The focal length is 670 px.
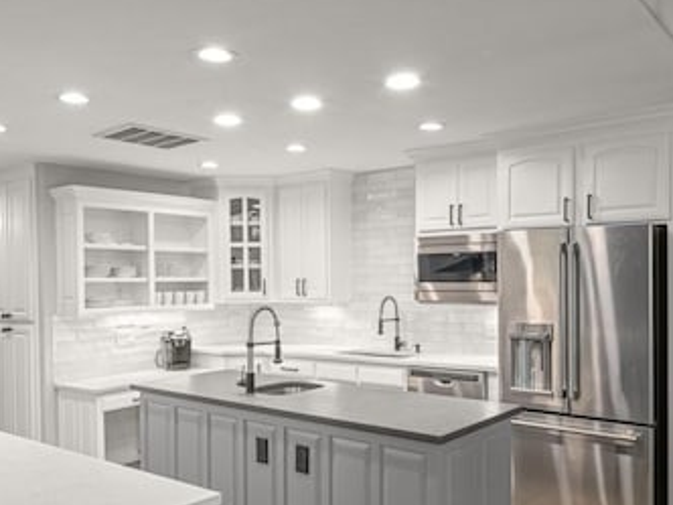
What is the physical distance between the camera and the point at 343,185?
585 centimetres

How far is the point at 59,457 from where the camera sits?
2.26m

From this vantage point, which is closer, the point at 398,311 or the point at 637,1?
the point at 637,1

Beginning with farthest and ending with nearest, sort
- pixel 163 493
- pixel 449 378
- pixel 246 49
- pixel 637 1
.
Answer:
1. pixel 449 378
2. pixel 246 49
3. pixel 637 1
4. pixel 163 493

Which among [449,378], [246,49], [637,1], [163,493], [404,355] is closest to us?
[163,493]

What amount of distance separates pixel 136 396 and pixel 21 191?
183cm

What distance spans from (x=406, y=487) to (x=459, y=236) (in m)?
2.36

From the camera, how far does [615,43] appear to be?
2.71m

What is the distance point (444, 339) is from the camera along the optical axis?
526 cm

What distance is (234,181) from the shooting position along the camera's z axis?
20.0 feet

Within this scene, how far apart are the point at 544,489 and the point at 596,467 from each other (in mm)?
369

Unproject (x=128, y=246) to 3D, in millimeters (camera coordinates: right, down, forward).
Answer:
(-1661, -29, 5553)

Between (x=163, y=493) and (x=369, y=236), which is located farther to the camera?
(x=369, y=236)

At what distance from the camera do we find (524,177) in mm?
4199

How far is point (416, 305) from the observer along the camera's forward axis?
546 cm

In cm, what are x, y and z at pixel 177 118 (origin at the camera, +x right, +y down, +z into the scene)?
(-90, -75, 398)

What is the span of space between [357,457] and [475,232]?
2217 mm

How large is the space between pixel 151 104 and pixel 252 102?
535 millimetres

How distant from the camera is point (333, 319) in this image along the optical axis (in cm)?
606

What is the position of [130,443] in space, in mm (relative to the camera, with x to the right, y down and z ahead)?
(-1715, 1608, 5599)

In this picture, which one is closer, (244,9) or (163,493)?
(163,493)

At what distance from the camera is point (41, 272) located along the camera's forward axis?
5.27 meters

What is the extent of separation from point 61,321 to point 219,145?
1.95 meters
